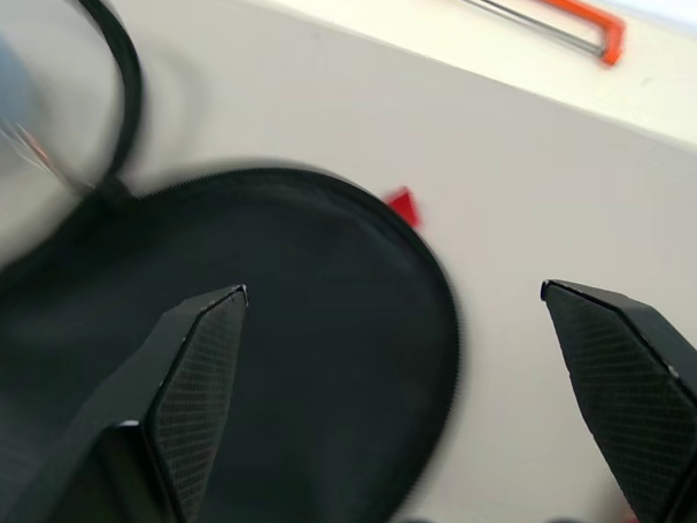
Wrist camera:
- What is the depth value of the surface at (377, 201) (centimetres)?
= 24.0
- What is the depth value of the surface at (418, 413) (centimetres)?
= 19.0
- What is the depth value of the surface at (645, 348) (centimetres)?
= 7.0
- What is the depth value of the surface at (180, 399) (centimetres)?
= 6.7
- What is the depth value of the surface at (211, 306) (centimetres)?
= 8.5
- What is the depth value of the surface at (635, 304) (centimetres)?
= 8.1
